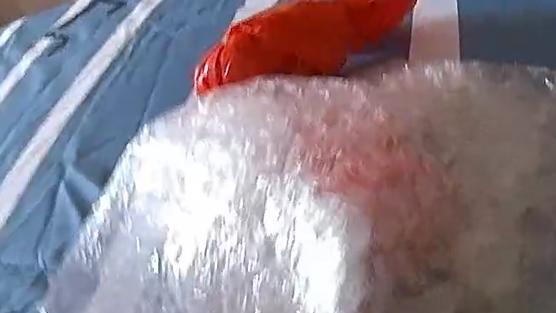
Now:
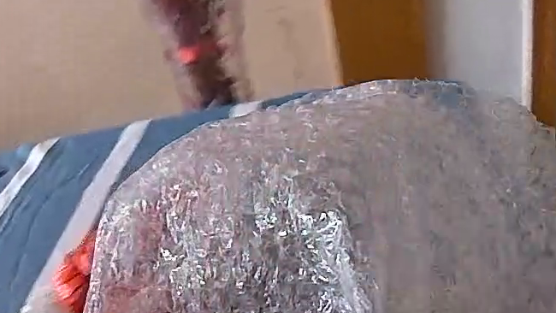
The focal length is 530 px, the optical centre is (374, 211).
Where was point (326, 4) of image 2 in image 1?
out of view
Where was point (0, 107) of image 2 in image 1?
out of view
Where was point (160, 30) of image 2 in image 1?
out of view
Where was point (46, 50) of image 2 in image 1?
out of view
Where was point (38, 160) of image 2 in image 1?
out of view
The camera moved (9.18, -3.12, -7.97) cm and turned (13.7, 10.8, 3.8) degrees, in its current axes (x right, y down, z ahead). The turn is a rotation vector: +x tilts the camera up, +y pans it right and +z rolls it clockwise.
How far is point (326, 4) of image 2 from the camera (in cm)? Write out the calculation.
Same point in image 1: out of view, so can't triangulate
Depth by eye ≈ 86.0 cm
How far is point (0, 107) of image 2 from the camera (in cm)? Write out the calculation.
Same point in image 1: out of view, so can't triangulate
Depth by eye ≈ 90.3 cm
